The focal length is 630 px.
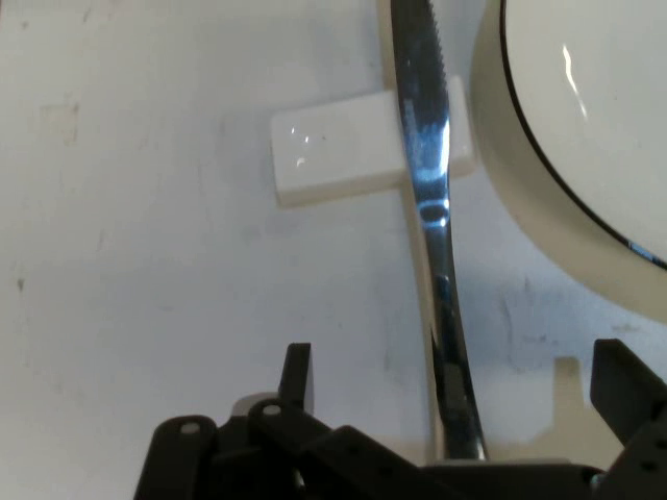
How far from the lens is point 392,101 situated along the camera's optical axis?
0.755ft

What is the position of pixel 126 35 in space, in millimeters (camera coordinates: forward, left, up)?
(277, 90, 93)

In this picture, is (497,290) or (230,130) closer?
(497,290)

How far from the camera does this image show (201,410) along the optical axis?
0.793 feet

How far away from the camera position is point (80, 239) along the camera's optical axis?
264mm

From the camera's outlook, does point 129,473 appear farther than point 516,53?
Yes

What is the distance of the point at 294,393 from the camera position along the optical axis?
0.142 m

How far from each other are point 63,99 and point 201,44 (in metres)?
0.066

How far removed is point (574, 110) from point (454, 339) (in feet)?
0.290

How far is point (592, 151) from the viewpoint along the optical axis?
21.3 centimetres

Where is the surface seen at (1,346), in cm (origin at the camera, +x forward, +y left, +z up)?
(26.3, 13.7, -4.0)

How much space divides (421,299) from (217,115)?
0.113 metres

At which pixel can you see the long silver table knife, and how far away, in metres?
[429, 224], 0.228 metres

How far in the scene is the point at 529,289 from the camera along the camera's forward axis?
225mm

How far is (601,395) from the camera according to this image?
162 mm

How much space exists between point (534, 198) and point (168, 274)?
0.473 ft

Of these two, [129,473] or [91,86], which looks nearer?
[129,473]

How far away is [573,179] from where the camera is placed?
0.672ft

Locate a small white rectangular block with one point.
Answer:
(336, 148)
